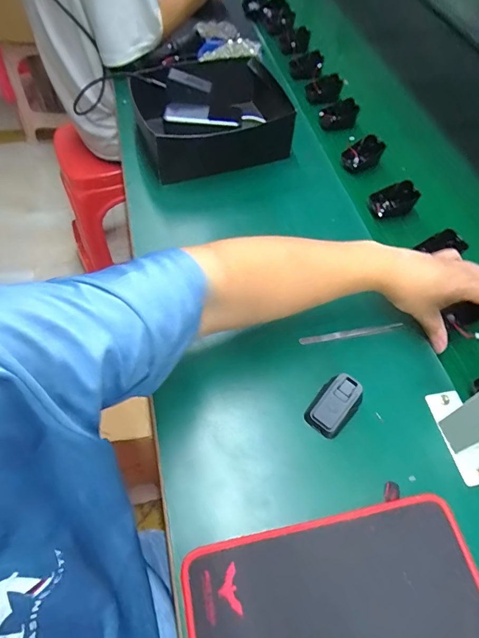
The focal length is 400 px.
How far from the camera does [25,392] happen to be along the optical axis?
219 mm

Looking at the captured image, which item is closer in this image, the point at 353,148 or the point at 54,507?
the point at 54,507

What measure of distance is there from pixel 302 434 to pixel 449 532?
0.538ft

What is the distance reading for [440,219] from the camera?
67.3 cm

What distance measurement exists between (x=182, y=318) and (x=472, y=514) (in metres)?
0.360

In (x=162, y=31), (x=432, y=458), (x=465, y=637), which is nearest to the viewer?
(x=465, y=637)

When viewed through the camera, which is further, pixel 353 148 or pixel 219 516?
pixel 353 148

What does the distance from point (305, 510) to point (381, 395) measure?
159 mm

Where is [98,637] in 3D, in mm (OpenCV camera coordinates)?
(-115, 259, 327)

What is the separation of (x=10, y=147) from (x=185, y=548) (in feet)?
5.420

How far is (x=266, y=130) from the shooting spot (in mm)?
623

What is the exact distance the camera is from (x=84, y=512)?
1.023ft

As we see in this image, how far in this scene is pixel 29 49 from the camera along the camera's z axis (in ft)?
4.365

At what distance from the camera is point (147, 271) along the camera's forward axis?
0.338 metres

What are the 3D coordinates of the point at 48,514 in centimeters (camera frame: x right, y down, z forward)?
(-12.5, 12.8, 26.3)

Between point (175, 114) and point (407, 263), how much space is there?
0.458 m

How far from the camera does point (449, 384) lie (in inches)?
18.99

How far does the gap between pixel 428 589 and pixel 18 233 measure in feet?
5.455

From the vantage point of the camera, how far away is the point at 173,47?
825mm

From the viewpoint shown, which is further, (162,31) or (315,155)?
(162,31)

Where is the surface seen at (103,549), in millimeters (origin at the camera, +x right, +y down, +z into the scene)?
(-117, 198, 347)

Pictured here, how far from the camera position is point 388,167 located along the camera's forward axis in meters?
0.691

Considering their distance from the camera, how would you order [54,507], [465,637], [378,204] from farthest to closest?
[378,204] → [465,637] → [54,507]
